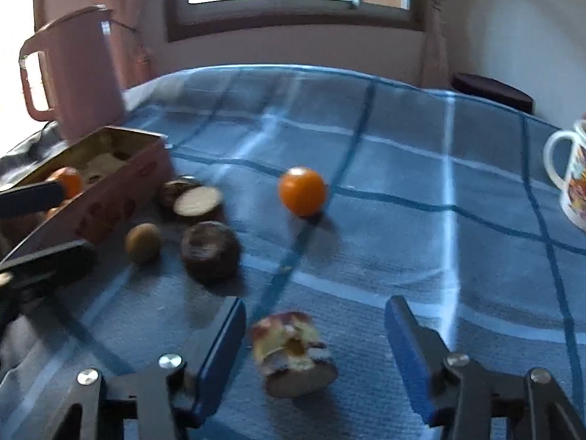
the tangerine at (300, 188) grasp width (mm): 39
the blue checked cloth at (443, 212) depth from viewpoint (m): 0.226
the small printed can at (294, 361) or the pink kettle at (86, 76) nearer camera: small printed can
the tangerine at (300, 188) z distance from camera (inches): 8.4
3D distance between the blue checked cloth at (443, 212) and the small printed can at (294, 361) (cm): 17.5
